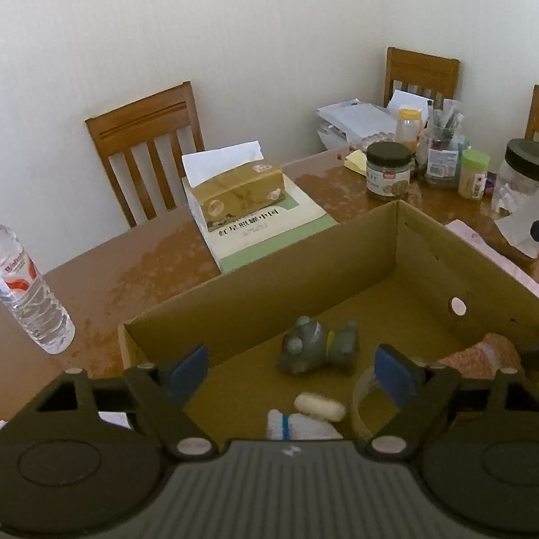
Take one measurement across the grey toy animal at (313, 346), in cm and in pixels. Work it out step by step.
Real size ≈ 6.7 cm
Endpoints: (282, 343), (358, 351)
Size in pixels = √((358 − 282)² + (351 − 343)²) = 76 px
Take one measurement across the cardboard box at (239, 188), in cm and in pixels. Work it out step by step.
Real size ≈ 7.0 cm
Endpoints: (231, 169), (250, 213)
Size in pixels = √((250 − 231)² + (213 − 169)²) = 48 px
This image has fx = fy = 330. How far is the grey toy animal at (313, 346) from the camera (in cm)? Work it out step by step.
Distance from the camera = focal length × real size ÷ size in pixels = 330 × 6.7 ÷ 76 = 29.1 cm
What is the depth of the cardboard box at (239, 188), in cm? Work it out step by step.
Distance from the camera = focal length × real size ÷ size in pixels = 330 × 7.0 ÷ 48 = 48.1 cm
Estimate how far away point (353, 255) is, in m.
0.323
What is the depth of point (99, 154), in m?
0.924
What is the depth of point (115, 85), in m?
0.853
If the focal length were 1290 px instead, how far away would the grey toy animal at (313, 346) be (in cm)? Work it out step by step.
Distance from the camera = focal length × real size ÷ size in pixels = 1290 × 6.7 ÷ 76 = 113.7 cm
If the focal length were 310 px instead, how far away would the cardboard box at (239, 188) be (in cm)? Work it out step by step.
Distance from the camera = focal length × real size ÷ size in pixels = 310 × 7.0 ÷ 48 = 45.2 cm
